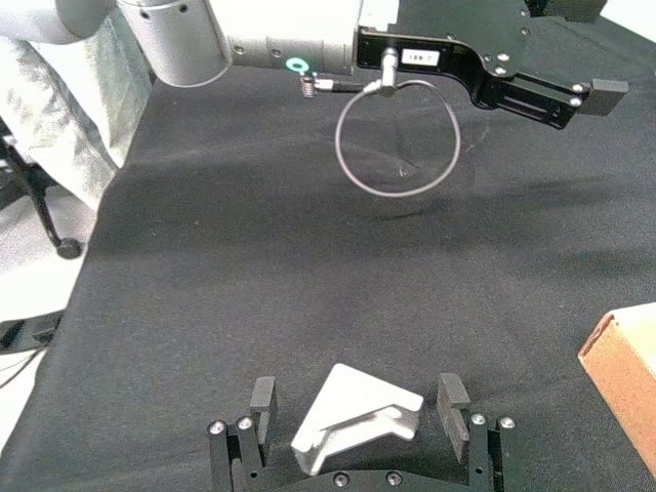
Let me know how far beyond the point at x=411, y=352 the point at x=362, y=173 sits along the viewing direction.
10.7 centimeters
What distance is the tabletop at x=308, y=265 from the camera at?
26.3 centimeters
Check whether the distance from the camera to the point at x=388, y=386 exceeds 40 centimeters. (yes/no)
No
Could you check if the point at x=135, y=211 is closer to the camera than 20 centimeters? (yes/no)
No
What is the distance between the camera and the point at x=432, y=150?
34.1 centimeters
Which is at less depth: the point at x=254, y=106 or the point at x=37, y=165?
The point at x=254, y=106
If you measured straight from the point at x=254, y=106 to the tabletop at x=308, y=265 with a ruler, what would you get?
22.5 centimeters
